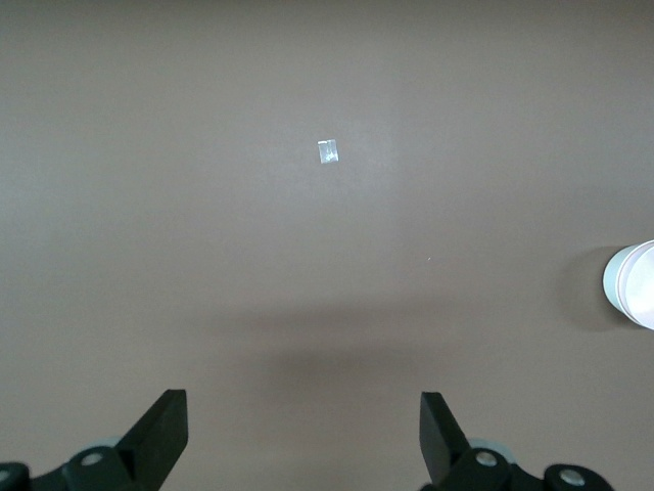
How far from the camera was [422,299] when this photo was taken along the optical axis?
0.56m

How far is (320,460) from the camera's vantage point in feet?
1.90

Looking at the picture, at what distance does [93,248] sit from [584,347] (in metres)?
0.71

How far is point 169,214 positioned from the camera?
553 millimetres

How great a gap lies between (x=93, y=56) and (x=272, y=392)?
52.9 centimetres

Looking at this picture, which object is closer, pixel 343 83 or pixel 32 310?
pixel 343 83

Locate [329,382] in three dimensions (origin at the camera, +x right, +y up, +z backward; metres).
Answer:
(-0.001, -0.190, -0.569)

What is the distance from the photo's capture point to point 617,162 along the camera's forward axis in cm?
53.6

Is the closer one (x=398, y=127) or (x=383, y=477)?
(x=398, y=127)

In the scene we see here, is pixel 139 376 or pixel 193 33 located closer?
pixel 193 33

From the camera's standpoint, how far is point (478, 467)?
0.329ft

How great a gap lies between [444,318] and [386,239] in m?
0.14

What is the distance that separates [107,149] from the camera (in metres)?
0.55

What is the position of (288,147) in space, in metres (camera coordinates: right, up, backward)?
(-0.057, 0.140, -0.543)

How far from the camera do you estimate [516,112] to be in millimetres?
533

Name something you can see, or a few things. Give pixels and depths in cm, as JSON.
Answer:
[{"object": "pale bowl", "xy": [636, 284], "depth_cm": 49.9}, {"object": "tape", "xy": [327, 152], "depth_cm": 54.3}]

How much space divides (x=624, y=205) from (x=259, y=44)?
21.53 inches

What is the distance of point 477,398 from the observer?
56.7cm
